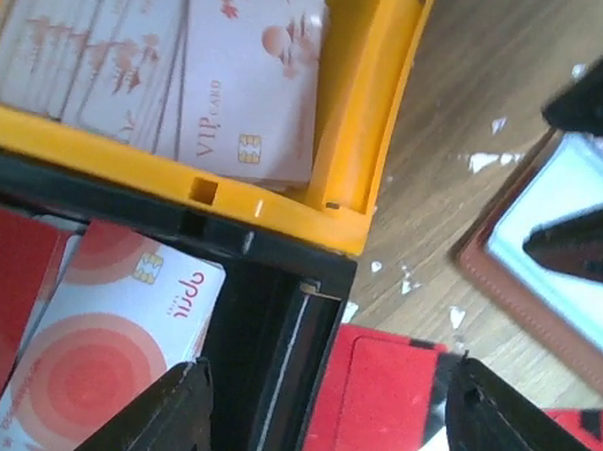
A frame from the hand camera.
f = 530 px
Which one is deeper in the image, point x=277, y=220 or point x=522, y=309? point x=522, y=309
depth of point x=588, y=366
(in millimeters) 235
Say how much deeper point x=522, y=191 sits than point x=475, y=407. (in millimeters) 146
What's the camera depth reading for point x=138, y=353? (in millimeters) 209
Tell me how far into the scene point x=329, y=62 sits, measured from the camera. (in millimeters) 223
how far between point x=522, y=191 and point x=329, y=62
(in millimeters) 101
